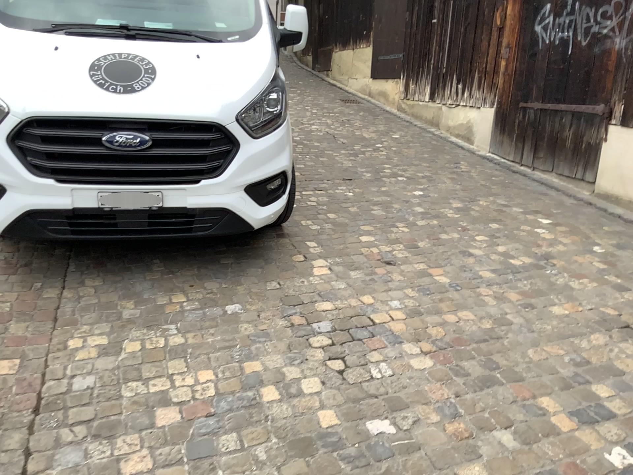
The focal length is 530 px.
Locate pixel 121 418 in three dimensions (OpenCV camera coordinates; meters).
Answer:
(-0.70, 0.66, 1.93)

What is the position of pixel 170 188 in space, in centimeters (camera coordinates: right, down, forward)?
(-73, -26, 274)

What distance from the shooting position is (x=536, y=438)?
191 centimetres

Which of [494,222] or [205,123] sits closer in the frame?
[205,123]

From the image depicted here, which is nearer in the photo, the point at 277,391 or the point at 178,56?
the point at 277,391

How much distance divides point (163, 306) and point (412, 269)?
1495 mm

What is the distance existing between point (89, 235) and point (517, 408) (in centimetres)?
253

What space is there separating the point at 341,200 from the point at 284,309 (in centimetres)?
187

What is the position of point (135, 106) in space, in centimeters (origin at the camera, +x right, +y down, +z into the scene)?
(-86, -65, 258)

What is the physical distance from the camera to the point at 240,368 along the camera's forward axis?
223 centimetres

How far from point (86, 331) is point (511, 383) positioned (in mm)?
1912

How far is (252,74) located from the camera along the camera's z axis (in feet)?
9.58

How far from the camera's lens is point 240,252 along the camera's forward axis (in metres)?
3.34

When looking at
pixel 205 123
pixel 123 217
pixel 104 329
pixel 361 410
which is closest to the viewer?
pixel 361 410

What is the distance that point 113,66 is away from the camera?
2680mm

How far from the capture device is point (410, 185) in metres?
4.96

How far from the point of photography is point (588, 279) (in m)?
3.19

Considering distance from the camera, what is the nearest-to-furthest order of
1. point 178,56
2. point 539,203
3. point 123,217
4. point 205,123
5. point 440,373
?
1. point 440,373
2. point 205,123
3. point 178,56
4. point 123,217
5. point 539,203

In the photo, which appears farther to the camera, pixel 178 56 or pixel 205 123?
pixel 178 56

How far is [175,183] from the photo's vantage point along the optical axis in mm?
2746

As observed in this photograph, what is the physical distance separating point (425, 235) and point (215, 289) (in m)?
1.66

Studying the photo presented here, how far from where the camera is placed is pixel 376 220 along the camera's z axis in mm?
4020

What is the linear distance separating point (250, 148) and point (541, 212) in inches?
111
